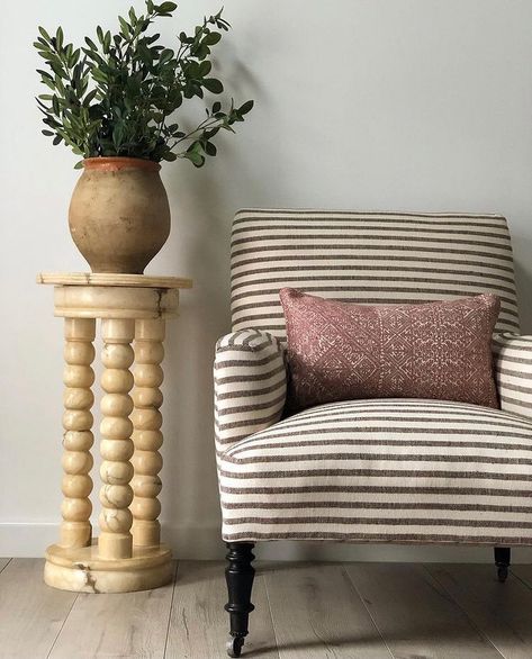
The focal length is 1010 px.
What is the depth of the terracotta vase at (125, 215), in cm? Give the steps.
Edges: (118, 157), (118, 273)
Actual span ~ 25.7 cm
Span in the image = 273 - 157 = 116 px
Distance = focal length * actual span / span in the image = 1010 * 25.7 / 116 = 223.8 cm
